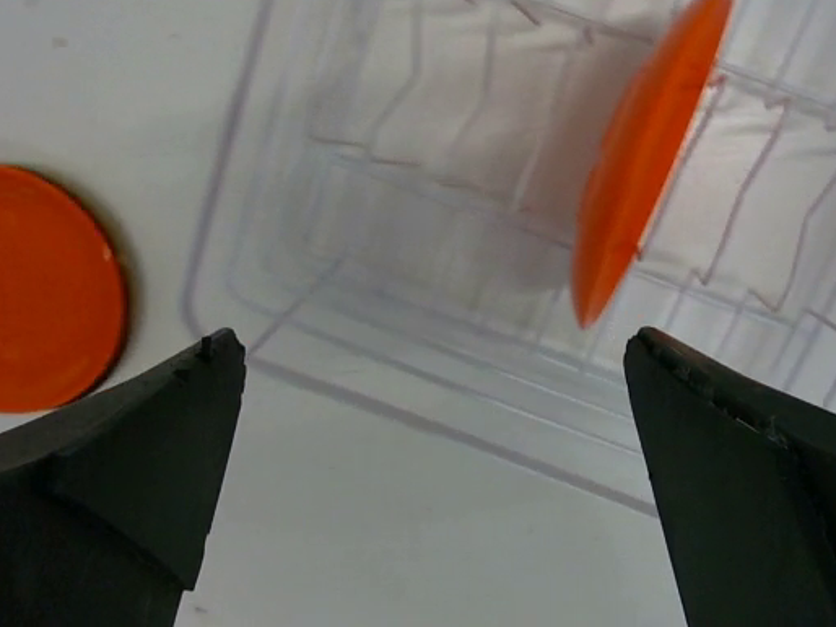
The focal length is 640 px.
Tool tip moves 90 mm along its heading. Still short of the orange plate at pixel <18, 285> afterwards? (yes/no)
yes

Which direction and how far sideways to align the fingertips with the orange plate at pixel <18, 285> (mm)? Answer in a sentence.
The lateral shift required before the jaws line up with the orange plate at pixel <18, 285> is 254 mm to the left.

